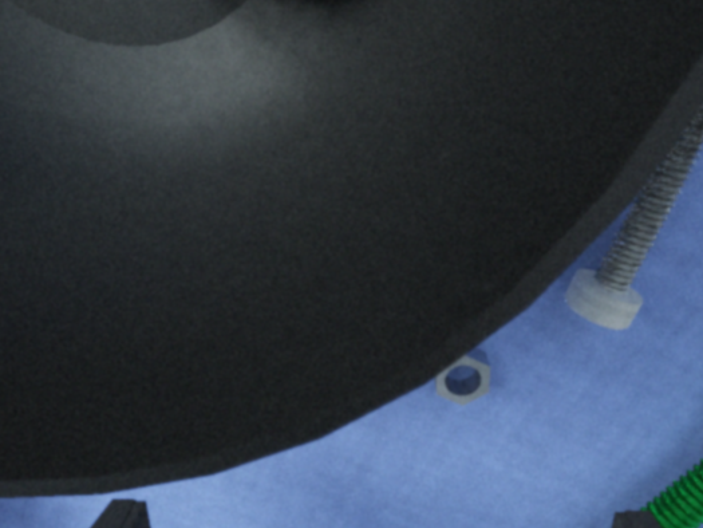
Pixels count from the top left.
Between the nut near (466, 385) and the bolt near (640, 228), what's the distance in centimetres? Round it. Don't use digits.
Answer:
Six centimetres.
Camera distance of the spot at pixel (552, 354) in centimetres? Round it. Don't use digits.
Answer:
Fourteen centimetres.
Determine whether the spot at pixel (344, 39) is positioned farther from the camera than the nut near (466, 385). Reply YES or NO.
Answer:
NO.
